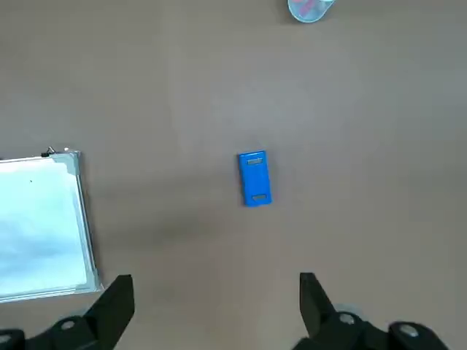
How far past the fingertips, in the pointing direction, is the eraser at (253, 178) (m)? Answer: 0.410m
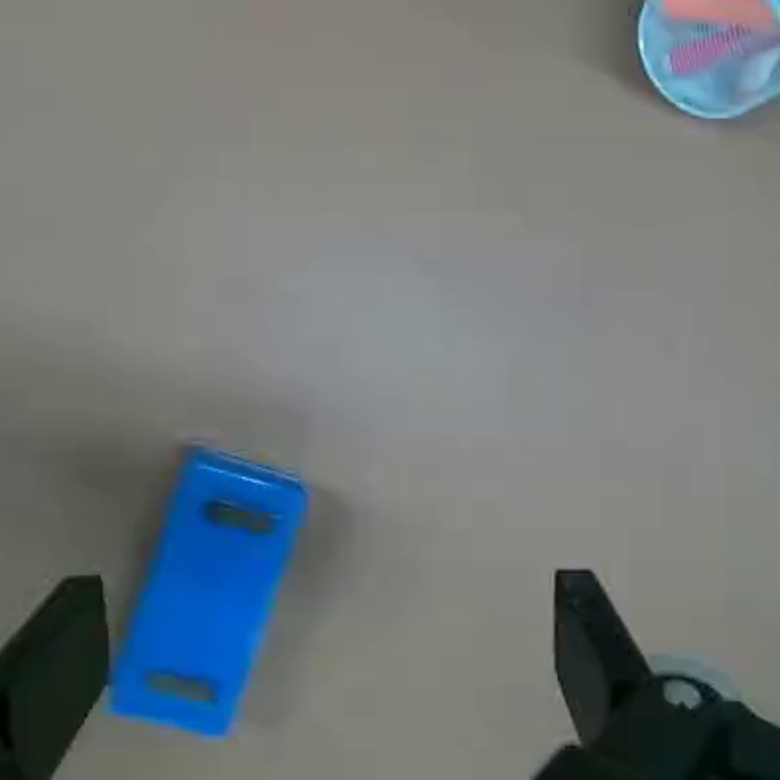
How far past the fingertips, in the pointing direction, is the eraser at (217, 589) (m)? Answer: 0.150m
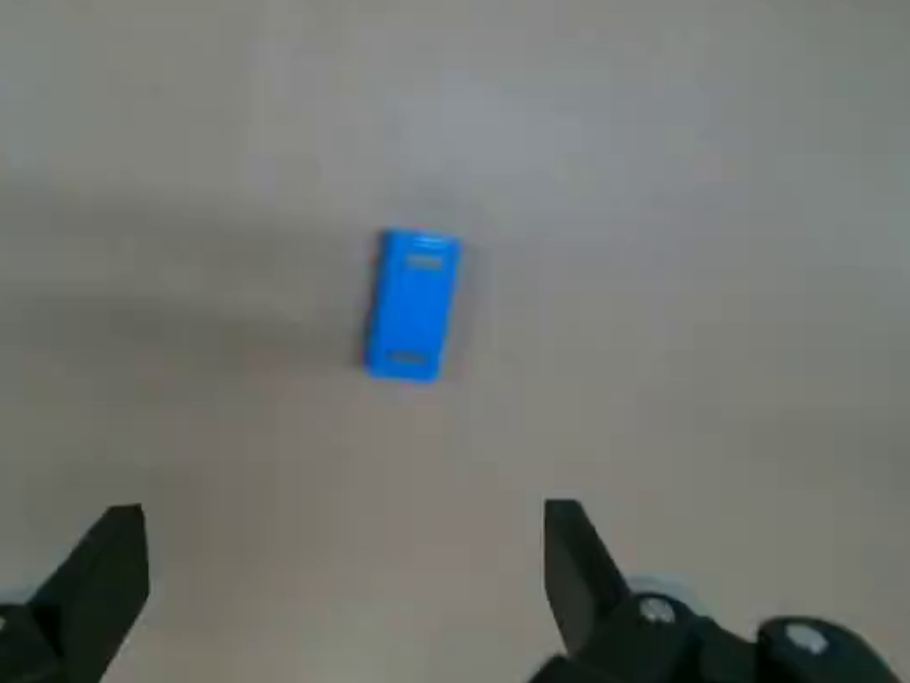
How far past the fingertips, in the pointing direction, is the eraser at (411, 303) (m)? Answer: 0.339m
